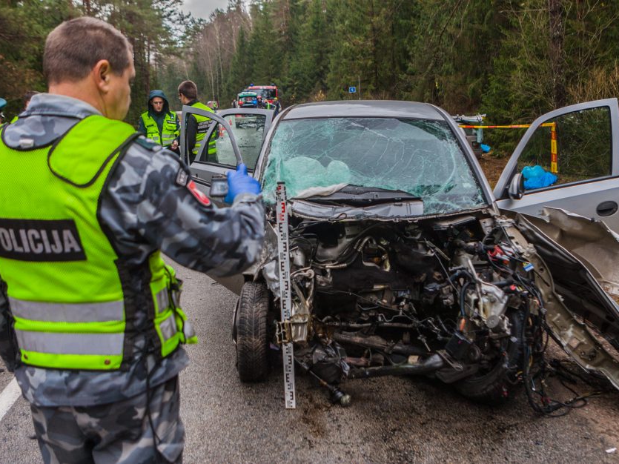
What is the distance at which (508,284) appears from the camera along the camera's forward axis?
2892 mm

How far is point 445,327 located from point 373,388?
70 centimetres

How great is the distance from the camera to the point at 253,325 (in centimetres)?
333

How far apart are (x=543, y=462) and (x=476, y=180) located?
2002mm

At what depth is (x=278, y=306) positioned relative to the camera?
3.41 metres

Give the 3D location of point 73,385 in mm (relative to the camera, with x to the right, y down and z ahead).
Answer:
(-651, 423, 1401)

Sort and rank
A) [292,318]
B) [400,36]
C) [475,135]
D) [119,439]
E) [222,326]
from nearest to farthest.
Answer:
[119,439] < [292,318] < [222,326] < [475,135] < [400,36]

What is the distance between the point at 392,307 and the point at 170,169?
90.1 inches

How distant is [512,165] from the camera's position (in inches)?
154

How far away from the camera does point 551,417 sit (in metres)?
3.04

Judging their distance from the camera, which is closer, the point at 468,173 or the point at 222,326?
the point at 468,173

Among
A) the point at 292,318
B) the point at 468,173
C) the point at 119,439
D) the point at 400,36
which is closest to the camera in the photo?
the point at 119,439

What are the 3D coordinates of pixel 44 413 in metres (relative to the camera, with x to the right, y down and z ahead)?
(-0.77, 0.53, 1.47)

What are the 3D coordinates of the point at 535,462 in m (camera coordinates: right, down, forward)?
(1.20, 1.22, 2.63)

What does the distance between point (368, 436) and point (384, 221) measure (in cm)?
132

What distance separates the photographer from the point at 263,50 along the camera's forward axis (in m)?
59.4

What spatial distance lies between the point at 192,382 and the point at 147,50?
28.1m

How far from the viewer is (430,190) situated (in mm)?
3733

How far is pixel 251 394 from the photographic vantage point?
3423 millimetres

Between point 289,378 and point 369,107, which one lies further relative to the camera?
point 369,107

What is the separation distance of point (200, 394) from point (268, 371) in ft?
1.59

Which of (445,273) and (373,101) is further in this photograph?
(373,101)

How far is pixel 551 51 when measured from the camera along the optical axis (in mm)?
9450
